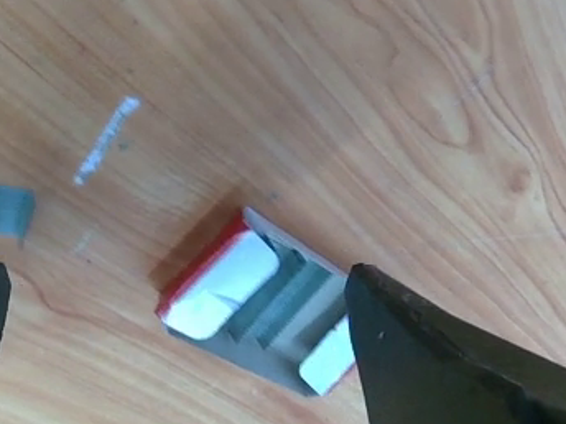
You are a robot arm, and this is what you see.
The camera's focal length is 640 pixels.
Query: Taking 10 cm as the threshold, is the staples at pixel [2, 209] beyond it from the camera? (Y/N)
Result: Y
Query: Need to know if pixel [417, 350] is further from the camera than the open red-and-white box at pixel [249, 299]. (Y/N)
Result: N
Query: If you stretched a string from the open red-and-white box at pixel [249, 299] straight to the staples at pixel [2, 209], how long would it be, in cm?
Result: roughly 7.4 cm
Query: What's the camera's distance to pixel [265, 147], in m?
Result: roughly 0.169 m
